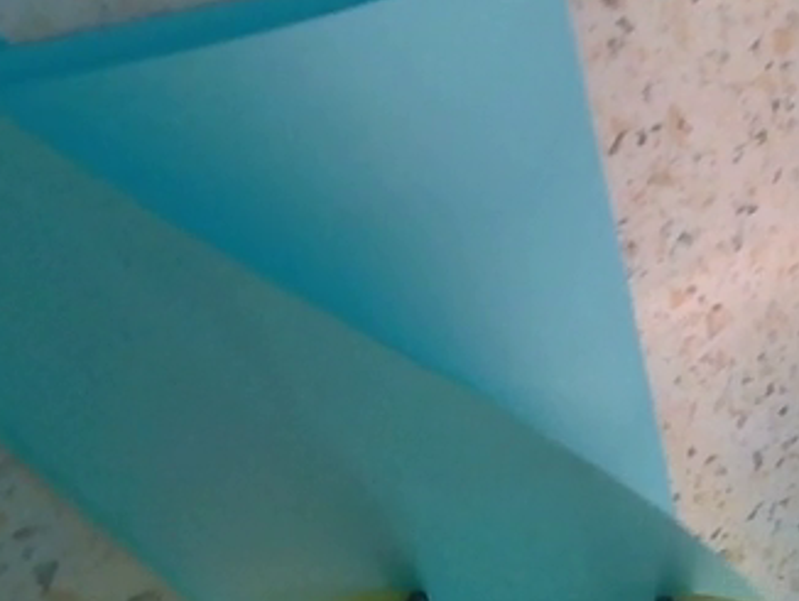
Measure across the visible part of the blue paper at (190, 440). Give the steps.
Real size ≈ 2.7 cm
Edge pixels: (114, 531), (305, 304)
Size in pixels = √((305 − 114)² + (531 − 304)²) = 297 px
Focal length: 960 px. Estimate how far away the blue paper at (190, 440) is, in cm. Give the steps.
Depth = focal length × real size / size in pixels = 960 × 2.7 / 297 = 8.7 cm
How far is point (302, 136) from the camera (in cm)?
9.0
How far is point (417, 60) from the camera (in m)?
0.096
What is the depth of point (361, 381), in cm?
9.8
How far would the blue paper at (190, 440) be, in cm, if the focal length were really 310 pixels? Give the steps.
Depth = focal length × real size / size in pixels = 310 × 2.7 / 297 = 2.8 cm
